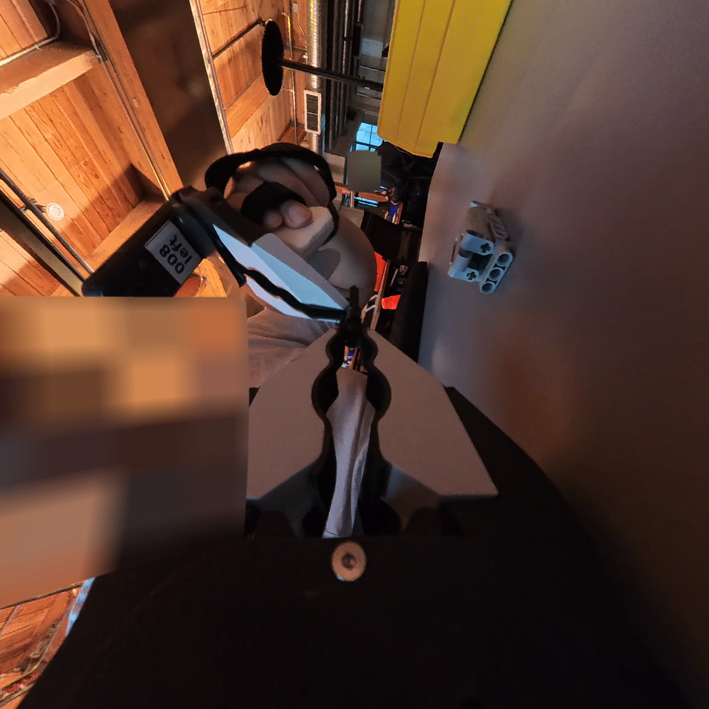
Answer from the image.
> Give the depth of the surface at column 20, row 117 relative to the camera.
As far as I can tell, the surface at column 20, row 117 is 207.6 centimeters from the camera.
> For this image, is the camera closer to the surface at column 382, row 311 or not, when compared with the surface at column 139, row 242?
No
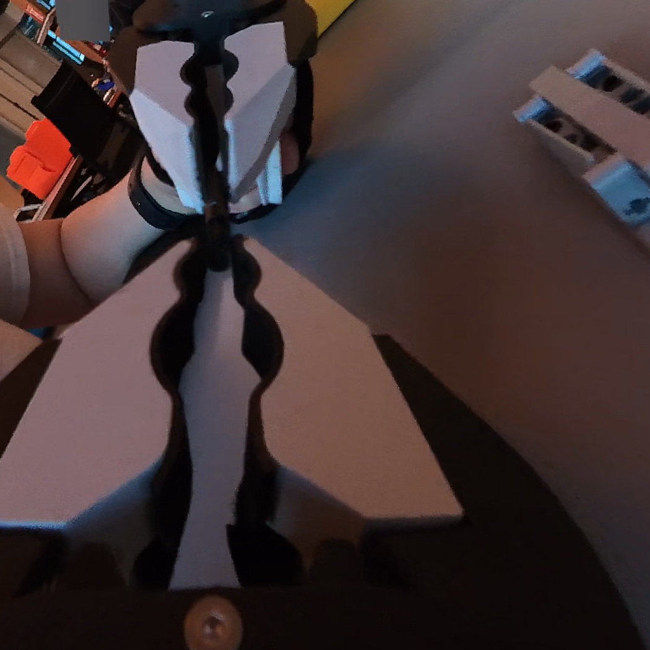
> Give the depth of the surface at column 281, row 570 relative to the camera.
As far as I can tell, the surface at column 281, row 570 is 15.6 centimeters from the camera.
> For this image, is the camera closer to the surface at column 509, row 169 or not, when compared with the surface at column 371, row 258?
Yes
